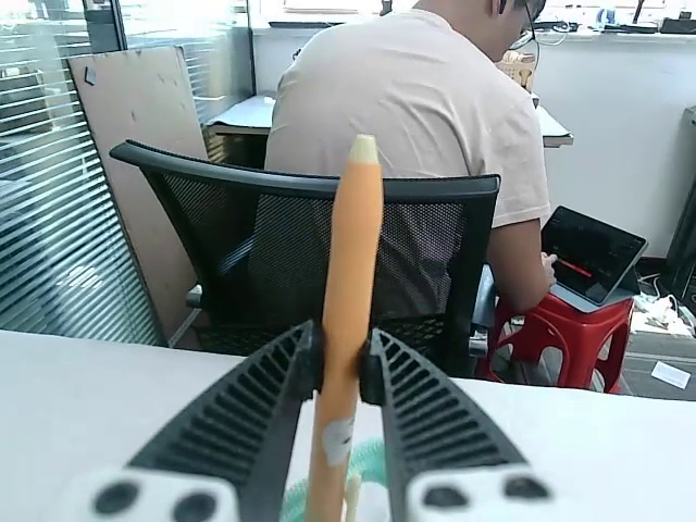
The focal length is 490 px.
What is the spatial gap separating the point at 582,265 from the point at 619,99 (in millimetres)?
1097

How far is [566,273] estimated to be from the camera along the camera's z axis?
1351mm

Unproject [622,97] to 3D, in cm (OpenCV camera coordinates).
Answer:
(109.4, -68.0, 203.9)

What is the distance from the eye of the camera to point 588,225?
1.361 meters

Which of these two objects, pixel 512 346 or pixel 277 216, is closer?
pixel 277 216

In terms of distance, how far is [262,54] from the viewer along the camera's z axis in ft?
7.621

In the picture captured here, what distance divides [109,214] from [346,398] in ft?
4.135

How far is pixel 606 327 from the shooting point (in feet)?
4.194

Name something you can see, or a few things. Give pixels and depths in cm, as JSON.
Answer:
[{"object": "yellow pen", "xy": [355, 250], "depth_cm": 13.1}]

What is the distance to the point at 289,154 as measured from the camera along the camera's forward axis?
753 millimetres

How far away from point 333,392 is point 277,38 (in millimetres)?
2428

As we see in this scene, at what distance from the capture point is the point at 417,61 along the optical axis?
701 mm

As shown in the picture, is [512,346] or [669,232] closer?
[512,346]

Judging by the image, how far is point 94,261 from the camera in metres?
1.180

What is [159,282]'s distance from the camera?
4.366 ft

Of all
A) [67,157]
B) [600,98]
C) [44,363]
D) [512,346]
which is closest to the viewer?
[44,363]

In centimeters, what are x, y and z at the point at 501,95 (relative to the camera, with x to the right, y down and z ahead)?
(20.3, -23.6, 69.6)

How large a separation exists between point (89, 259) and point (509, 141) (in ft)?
3.231
